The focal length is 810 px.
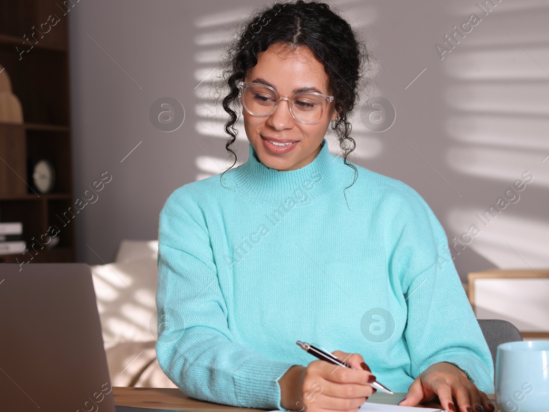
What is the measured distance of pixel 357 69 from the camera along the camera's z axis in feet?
5.85

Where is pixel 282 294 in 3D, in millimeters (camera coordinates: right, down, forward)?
(17, 176, 1601)

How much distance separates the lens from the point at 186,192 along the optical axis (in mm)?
1701

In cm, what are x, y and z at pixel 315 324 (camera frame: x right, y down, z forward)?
(8, 23, 157)

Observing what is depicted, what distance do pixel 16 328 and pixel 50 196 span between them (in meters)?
3.56

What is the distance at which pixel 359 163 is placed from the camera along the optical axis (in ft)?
13.4

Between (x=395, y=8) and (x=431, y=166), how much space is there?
0.81m

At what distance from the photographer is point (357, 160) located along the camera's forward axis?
13.4ft

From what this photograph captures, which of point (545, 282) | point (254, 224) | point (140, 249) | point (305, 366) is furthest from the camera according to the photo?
point (140, 249)

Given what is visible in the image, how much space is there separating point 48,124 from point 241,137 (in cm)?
120

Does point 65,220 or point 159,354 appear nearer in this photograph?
point 159,354

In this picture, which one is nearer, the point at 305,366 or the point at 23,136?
the point at 305,366

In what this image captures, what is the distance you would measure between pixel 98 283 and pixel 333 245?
2.37 meters

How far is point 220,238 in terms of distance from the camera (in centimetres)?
165

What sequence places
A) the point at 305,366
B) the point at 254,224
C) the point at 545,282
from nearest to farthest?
the point at 305,366 → the point at 254,224 → the point at 545,282

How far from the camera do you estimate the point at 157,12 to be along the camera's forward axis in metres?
4.51

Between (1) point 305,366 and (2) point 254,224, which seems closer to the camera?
(1) point 305,366

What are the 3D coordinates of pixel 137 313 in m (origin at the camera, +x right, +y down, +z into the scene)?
(-0.63, 0.50, 3.71)

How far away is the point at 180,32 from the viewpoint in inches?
176

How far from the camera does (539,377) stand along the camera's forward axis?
1.05 metres

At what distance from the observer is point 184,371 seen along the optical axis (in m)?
1.38

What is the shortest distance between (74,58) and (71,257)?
117cm

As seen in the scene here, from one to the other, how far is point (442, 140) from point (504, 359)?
9.72 ft
